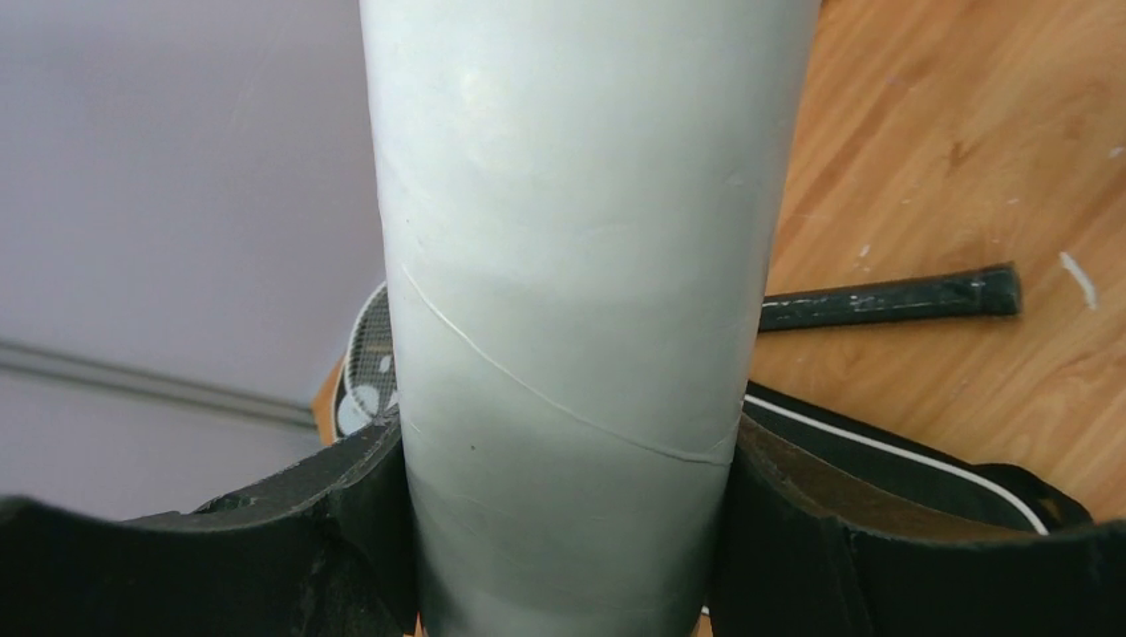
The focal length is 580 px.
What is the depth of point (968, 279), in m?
0.30
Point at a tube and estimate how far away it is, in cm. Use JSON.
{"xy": [584, 118], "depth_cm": 6.1}
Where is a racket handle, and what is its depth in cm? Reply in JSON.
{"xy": [975, 292], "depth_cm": 29.3}
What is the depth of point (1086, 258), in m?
0.29
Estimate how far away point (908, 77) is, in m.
0.38
